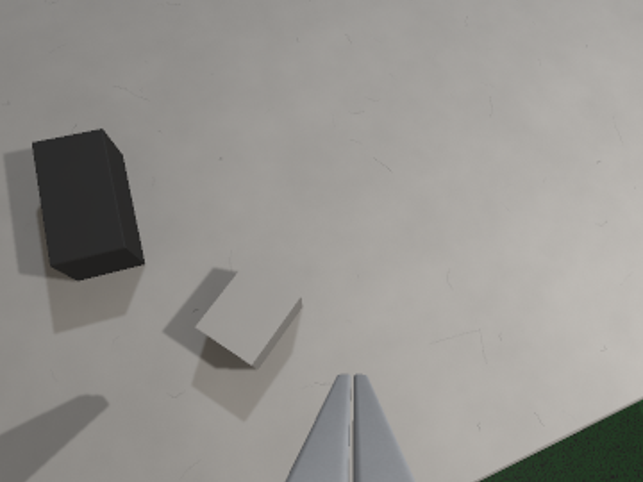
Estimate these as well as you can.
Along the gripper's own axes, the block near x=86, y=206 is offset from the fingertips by 6.0 inches to the left, 1.0 inches up and 5.1 inches forward.
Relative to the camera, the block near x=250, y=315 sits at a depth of 9.4 inches.
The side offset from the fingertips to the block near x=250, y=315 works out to 2.3 inches to the left.
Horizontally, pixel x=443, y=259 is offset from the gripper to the right.
